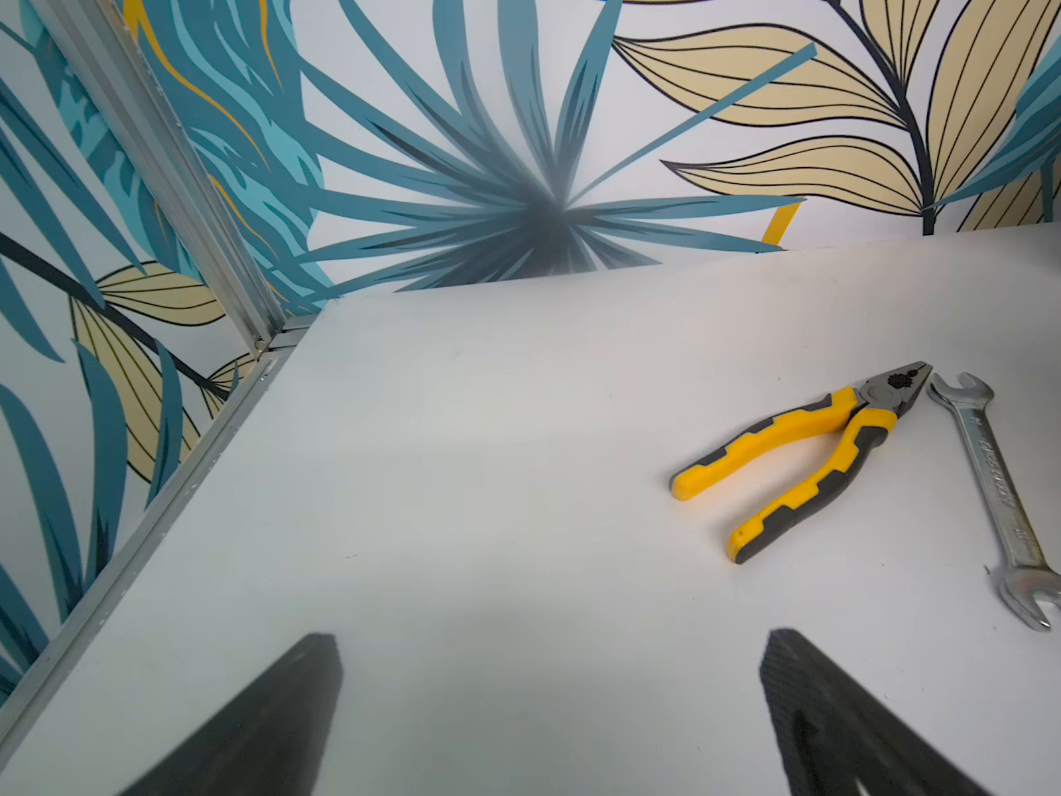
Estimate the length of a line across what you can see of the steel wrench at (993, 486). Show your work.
True size ≈ 12.2 cm
Edge pixels: (945, 382), (1045, 599)
Size in pixels = √((1045 − 945)² + (599 − 382)²) = 239 px
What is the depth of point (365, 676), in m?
0.190
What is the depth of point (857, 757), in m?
0.068
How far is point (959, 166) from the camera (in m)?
0.395
